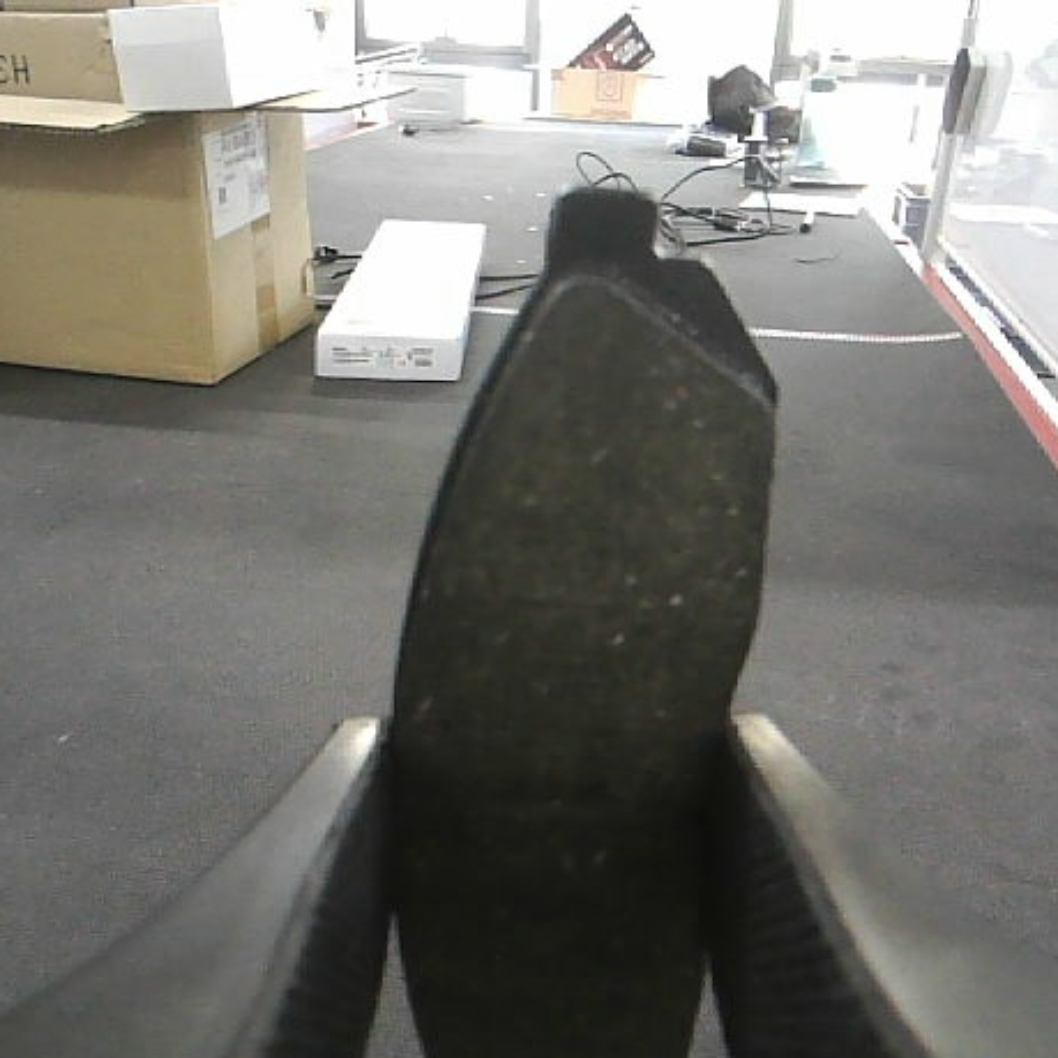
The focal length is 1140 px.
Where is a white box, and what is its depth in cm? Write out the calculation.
Position in the image: (395, 323)
Edge pixels: (339, 297), (470, 304)
Size in the image = √((470 − 339)² + (304 − 297)²) = 131 px
True size ≈ 14.0 cm
Depth = focal length × true size ÷ size in the image = 1140 × 14.0 ÷ 131 = 121.8 cm
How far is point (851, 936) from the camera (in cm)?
8.2
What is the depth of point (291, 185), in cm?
118.9
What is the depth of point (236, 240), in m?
1.08
